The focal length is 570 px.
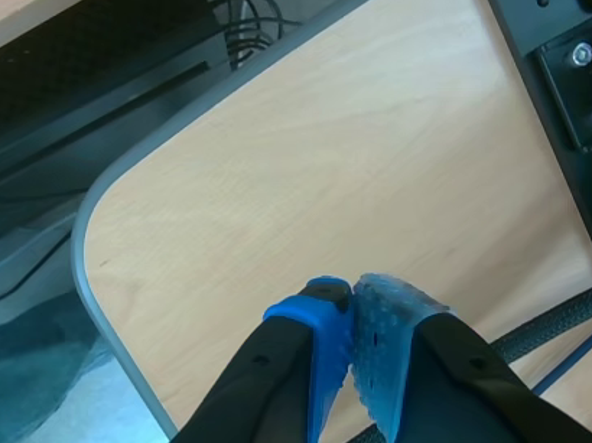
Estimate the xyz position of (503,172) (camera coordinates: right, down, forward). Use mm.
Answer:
(104, -24, 288)

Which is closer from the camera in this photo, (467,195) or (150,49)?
(467,195)

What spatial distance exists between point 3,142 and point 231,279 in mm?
263

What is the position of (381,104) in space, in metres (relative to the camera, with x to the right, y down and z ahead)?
(0.041, -0.056, 0.281)

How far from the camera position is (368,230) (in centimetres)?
28.5

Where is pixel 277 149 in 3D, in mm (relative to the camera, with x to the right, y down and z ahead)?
(-9, -34, 279)

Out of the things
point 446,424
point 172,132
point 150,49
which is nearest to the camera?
point 446,424

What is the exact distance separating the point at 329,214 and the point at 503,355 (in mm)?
108

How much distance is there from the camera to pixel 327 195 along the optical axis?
28.3cm

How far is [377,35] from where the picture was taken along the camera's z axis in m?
0.279

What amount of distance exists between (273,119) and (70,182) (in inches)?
17.57

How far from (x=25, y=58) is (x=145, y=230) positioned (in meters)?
0.234

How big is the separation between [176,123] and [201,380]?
0.421 feet

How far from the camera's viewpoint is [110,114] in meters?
0.505

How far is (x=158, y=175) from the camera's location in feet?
0.904

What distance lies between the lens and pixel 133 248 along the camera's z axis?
0.278 m

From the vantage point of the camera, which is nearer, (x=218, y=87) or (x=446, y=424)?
(x=446, y=424)

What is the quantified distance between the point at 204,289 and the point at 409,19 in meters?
0.163

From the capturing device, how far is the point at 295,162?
0.280 metres

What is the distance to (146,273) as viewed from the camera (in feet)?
0.916

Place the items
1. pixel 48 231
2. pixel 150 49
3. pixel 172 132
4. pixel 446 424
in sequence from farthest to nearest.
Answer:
1. pixel 48 231
2. pixel 150 49
3. pixel 172 132
4. pixel 446 424

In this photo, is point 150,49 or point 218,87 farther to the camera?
point 150,49

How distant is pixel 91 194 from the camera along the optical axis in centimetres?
27.6
